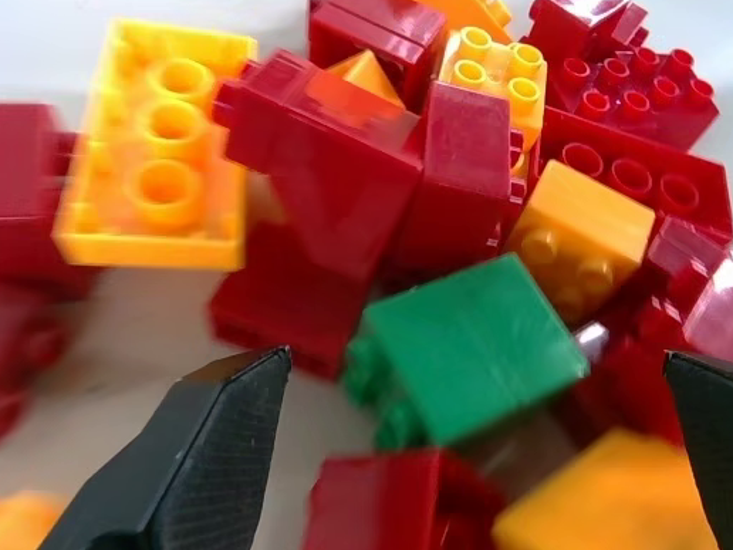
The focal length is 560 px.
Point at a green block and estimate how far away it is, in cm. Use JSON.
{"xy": [449, 356], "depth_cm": 11.0}
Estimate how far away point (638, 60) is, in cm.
17.5
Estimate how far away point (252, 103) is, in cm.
10.3
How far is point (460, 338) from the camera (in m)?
0.112
